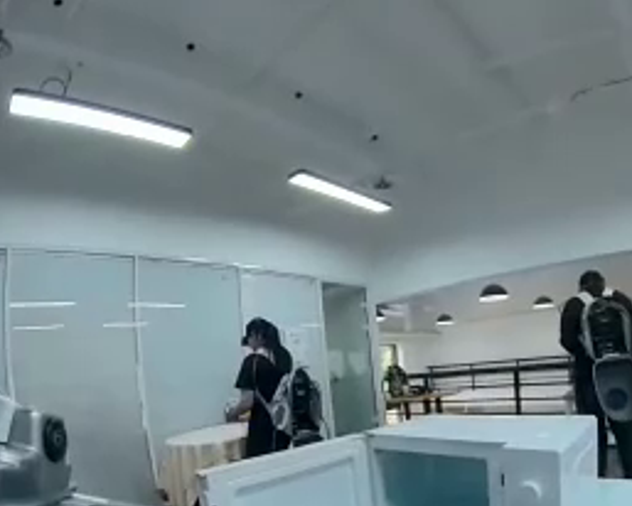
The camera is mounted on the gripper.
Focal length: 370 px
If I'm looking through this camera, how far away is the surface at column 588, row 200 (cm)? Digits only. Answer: 320
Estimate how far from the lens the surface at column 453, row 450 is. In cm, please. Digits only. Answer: 53
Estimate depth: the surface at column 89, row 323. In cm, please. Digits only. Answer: 296
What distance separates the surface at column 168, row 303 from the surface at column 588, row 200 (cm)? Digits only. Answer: 416
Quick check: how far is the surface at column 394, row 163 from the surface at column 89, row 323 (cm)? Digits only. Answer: 346
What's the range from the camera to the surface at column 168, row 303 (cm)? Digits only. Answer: 342
